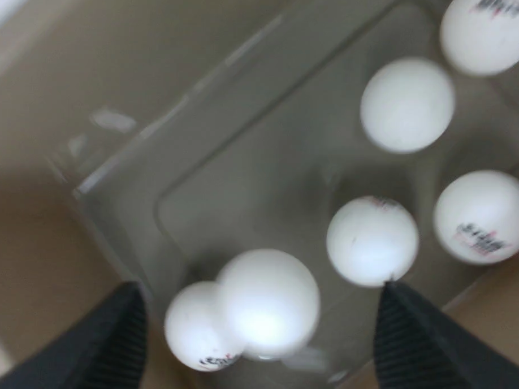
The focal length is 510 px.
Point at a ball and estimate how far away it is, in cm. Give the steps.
Location: (486, 214)
Edge pixels: (485, 171), (485, 263)
Span in the image = 263 - 171 = 92 px
True span ≈ 4.0 cm
Depth = focal length × true span / span in the image = 510 × 4.0 / 92 = 22.2 cm
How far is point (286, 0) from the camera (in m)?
0.257
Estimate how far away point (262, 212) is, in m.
0.258
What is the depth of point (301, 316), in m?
0.202
